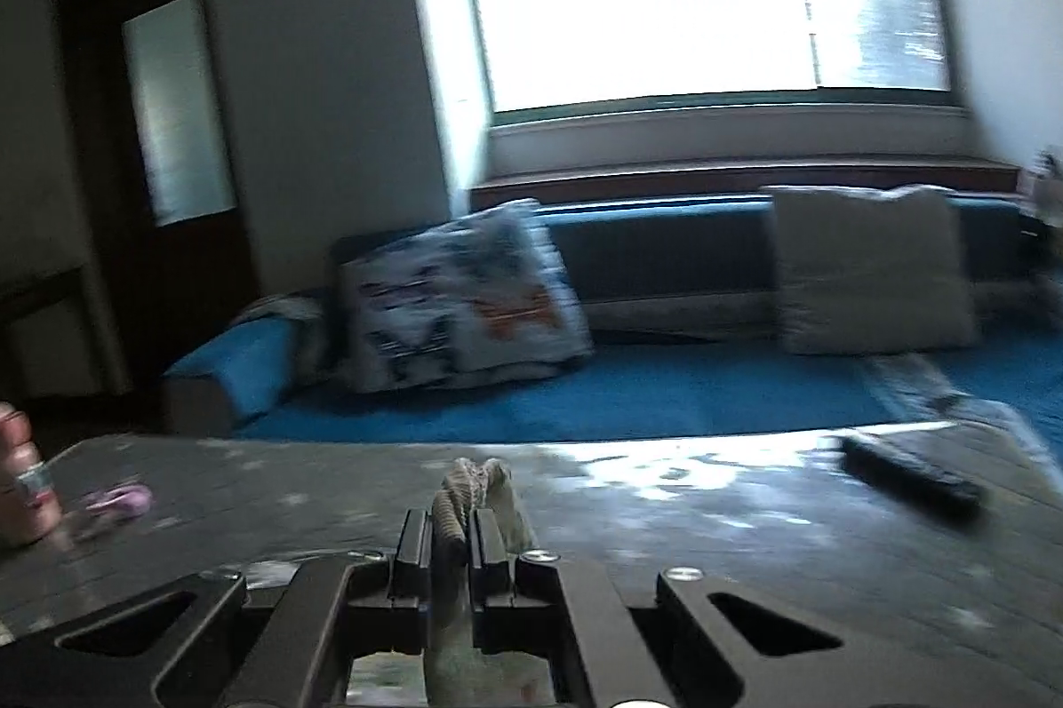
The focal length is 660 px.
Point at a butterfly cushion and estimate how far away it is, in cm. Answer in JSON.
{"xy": [464, 302], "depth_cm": 179.4}
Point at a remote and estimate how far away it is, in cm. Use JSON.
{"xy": [879, 463], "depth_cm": 50.5}
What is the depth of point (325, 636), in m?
0.076
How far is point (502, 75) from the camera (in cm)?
264.5
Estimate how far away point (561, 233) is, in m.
1.926
